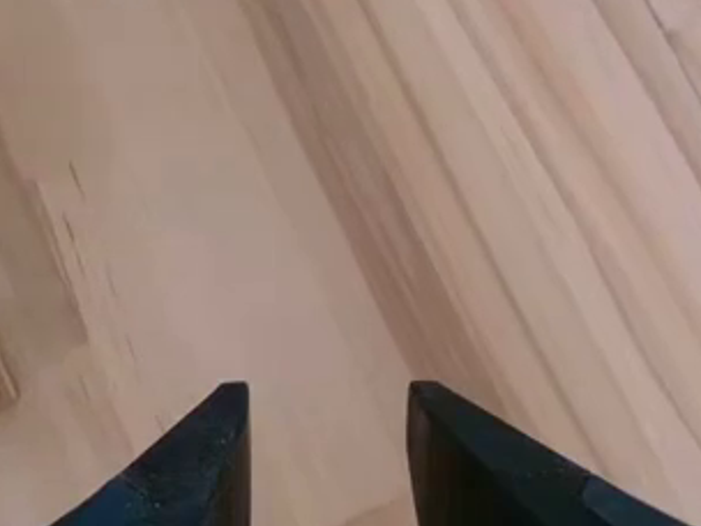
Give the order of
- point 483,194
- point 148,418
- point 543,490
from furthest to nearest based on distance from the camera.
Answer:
point 483,194, point 148,418, point 543,490

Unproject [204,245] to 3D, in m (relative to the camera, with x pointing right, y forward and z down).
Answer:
(-0.059, 0.300, -0.007)

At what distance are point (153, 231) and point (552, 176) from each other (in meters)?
0.165

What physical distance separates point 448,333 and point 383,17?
5.43 inches

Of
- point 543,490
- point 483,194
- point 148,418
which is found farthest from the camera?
point 483,194

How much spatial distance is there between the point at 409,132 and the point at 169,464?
25.9 centimetres

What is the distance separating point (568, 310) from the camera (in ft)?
1.021

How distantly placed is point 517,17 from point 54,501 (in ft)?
0.905

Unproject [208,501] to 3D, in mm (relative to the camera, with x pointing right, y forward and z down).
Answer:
(-13, 68, 22)

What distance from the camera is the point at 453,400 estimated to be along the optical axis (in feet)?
0.333

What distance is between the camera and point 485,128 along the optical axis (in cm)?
32.4

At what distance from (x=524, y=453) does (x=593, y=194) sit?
0.256m

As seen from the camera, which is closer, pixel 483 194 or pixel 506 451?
pixel 506 451

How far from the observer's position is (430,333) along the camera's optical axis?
0.994 ft

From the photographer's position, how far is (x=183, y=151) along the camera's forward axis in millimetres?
308

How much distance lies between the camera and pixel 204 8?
322mm

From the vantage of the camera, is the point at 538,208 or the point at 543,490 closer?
the point at 543,490

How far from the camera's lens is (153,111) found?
310mm

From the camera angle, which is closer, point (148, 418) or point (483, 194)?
point (148, 418)

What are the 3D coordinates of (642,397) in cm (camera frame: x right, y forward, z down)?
(11.3, 30.7, 5.3)

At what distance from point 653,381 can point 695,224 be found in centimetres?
6.8

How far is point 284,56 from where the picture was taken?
0.321 m

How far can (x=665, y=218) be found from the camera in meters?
0.324
